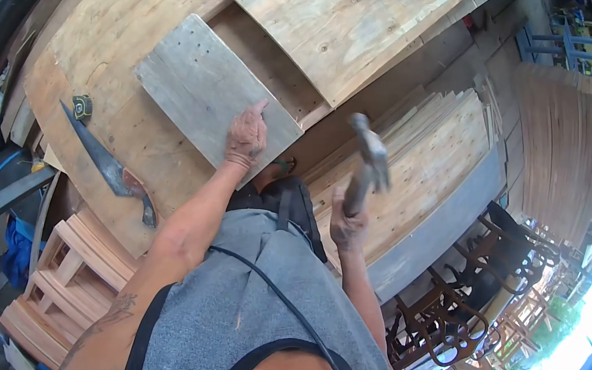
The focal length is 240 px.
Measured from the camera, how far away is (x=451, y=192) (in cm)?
119.3

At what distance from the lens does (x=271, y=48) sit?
539mm

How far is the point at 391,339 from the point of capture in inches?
79.76

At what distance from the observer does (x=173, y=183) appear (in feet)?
1.91

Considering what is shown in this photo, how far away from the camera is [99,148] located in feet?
1.66

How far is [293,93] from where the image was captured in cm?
57.7

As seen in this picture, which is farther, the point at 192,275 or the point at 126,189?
the point at 126,189

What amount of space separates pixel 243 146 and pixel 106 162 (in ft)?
1.41

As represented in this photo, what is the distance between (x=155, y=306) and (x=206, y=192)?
0.24 m

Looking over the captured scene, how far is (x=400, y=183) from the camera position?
1.09m

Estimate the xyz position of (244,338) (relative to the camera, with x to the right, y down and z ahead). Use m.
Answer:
(-0.043, 0.143, 0.185)

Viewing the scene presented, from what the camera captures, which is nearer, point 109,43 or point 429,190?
point 109,43

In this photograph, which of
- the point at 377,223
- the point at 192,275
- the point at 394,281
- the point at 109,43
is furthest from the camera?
the point at 394,281

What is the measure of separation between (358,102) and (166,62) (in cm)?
112.9

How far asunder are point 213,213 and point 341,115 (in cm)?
116.2

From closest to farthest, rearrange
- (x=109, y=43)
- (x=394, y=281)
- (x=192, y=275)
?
1. (x=192, y=275)
2. (x=109, y=43)
3. (x=394, y=281)

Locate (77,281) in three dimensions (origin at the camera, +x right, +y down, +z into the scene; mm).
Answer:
(-893, 437, 629)

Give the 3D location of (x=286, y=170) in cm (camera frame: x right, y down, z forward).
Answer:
(-5.5, -7.9, 133.8)

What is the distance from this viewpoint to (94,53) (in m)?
0.41

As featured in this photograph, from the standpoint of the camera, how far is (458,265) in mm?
2002

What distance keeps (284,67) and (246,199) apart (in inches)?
14.16

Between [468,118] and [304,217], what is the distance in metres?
1.11

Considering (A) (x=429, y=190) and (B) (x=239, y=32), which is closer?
(B) (x=239, y=32)
